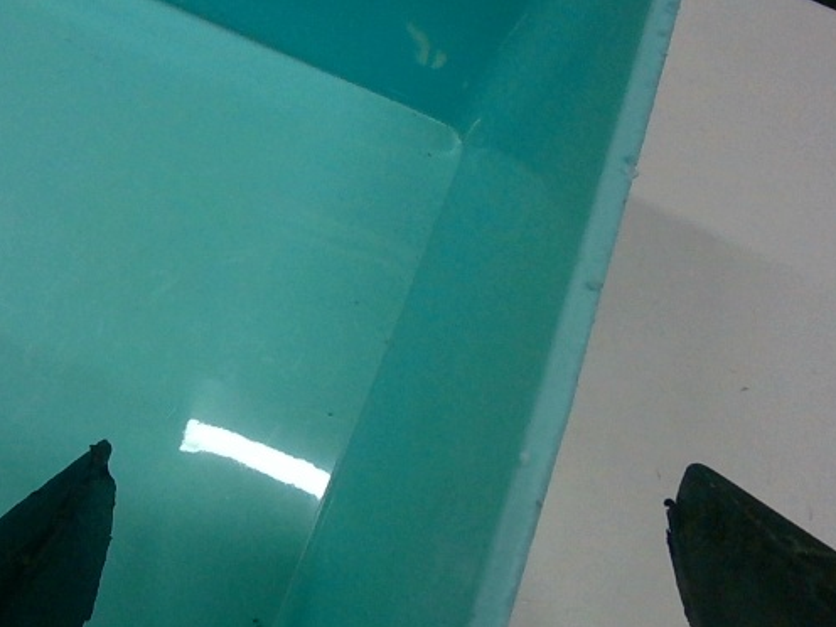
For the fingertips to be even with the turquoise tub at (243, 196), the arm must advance 10.8 centimeters.
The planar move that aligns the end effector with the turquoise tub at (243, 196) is 3.6 centimeters left and 0.5 centimeters up.
